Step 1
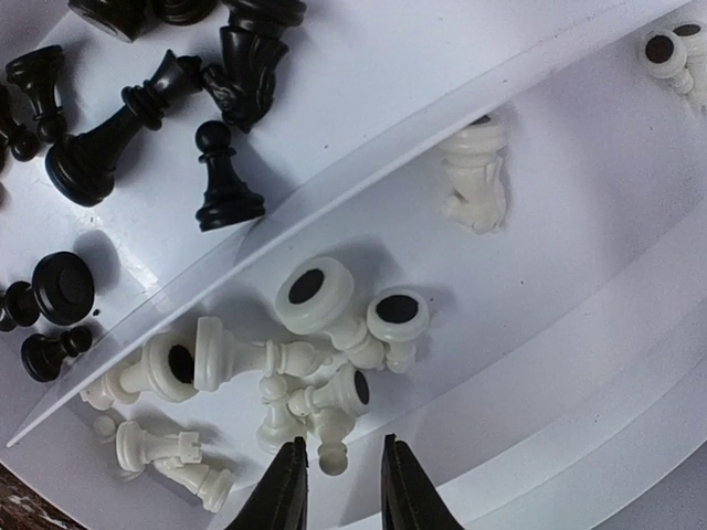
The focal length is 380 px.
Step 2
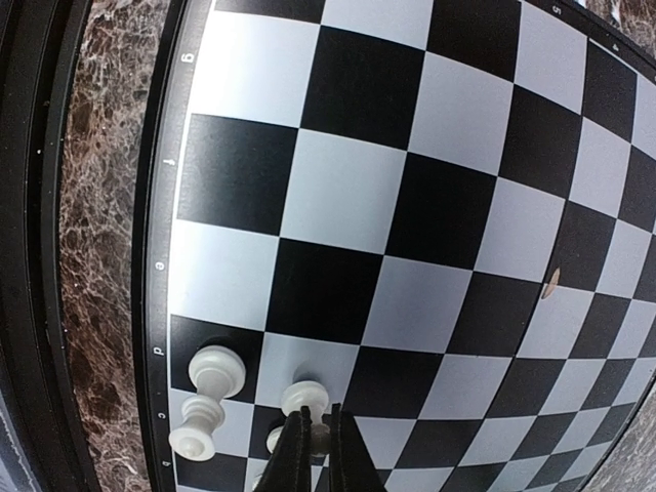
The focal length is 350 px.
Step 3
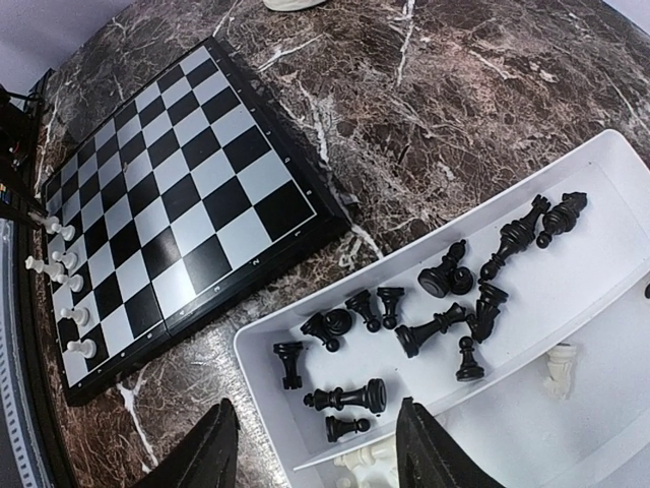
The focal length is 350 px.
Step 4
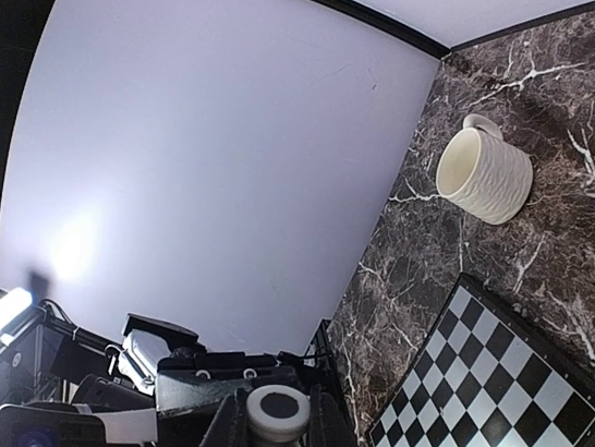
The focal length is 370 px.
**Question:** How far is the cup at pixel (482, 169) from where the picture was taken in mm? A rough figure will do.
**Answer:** about 370 millimeters

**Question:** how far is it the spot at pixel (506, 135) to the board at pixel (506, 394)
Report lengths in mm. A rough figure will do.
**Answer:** about 336 millimeters

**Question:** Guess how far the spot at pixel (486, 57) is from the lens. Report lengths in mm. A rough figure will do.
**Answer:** about 554 millimeters

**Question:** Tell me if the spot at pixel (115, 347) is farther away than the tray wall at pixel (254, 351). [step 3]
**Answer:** yes

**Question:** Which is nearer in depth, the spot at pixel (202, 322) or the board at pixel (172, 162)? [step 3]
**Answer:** the spot at pixel (202, 322)

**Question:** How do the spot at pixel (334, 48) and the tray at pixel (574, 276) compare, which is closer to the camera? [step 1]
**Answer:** the spot at pixel (334, 48)

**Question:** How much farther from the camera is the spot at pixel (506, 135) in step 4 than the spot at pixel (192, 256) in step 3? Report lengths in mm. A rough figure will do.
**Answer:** 223 millimeters

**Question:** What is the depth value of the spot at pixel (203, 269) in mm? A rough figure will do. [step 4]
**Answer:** about 873 millimeters

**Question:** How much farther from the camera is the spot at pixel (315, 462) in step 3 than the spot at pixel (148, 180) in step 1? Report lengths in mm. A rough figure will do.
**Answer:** 72 millimeters

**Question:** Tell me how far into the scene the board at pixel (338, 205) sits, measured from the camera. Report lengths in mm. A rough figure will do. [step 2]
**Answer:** about 100 millimeters

